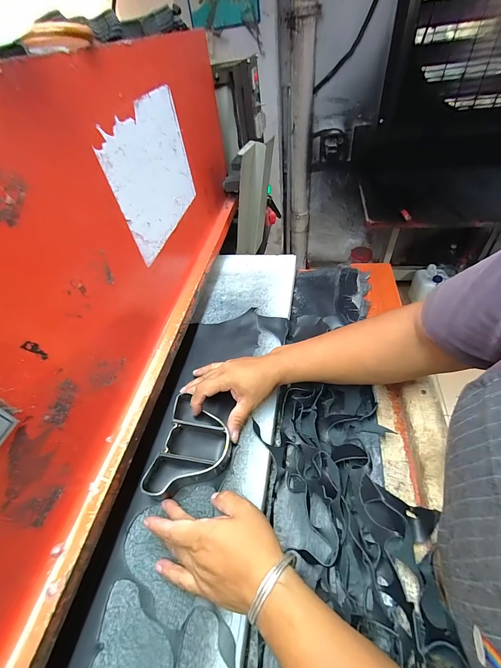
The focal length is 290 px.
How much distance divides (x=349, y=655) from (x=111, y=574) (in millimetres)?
254

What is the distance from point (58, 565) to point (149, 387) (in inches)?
7.69

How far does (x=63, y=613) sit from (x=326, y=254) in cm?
221.3

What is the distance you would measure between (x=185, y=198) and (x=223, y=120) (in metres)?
0.49

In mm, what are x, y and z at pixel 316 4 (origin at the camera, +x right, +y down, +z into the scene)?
(237, -1180, 1036)

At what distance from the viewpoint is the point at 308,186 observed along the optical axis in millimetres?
1794

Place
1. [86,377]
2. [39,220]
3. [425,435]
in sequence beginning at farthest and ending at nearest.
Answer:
[425,435]
[86,377]
[39,220]

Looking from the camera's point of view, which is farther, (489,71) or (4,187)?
(489,71)

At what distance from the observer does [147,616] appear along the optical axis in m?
0.29

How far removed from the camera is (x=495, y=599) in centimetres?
16.1

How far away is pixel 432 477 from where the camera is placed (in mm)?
335

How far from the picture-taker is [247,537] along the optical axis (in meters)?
0.28

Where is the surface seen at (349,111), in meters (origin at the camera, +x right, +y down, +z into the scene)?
(0.510, -1.150, 1.494)

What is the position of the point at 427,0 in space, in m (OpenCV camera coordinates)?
(0.717, -1.354, 1.174)

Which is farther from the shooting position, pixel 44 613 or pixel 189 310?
pixel 189 310

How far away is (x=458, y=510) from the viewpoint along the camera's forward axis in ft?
0.70

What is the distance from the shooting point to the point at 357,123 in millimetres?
1505

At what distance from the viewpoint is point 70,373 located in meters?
0.29

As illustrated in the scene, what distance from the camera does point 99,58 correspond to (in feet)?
0.98

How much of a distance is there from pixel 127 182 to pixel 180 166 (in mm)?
181

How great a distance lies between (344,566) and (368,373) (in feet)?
0.74

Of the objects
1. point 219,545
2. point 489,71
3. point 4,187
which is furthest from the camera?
point 489,71

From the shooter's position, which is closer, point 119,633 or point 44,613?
point 44,613
